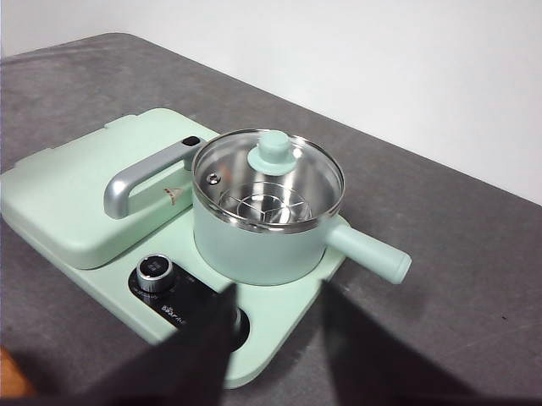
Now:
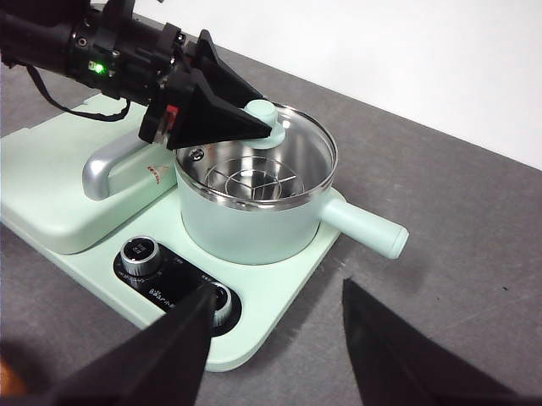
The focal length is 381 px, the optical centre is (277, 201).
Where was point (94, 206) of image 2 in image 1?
[113, 224]
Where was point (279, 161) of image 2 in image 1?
[289, 188]
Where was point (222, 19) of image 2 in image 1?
[235, 52]
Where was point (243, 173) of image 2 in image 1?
[254, 198]
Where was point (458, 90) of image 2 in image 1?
[459, 126]
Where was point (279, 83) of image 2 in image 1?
[287, 113]
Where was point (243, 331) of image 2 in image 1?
[250, 351]
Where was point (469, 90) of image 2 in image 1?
[469, 126]
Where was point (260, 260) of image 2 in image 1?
[268, 281]
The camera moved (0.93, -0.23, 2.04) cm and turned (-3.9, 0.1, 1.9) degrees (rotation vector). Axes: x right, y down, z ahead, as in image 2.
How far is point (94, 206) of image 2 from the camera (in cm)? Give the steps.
Same point in image 1: (113, 224)
Lens distortion: small
With the camera's turn undone = (113, 224) rotated by (3.9, -0.1, -1.9) degrees = (113, 203)
Shift in x = 113 − 94 = 19 px
Pixels from centre = 113 − 277 = -164 px
Depth = (focal length × move right − pixels from centre × move ahead) ÷ shift = (381 × 0.93 − (-164) × 2.04) ÷ 19 = (354.33 − (-334.56)) ÷ 19 = 688.89 ÷ 19 = 36.3 cm
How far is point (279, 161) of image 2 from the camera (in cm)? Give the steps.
Same point in image 1: (289, 188)
Lens distortion: small
With the camera's turn undone = (289, 188) rotated by (3.9, -0.1, -1.9) degrees = (288, 162)
Shift in x = 288 − 279 = 9 px, too small to triangulate
Depth ≈ 39.7 cm
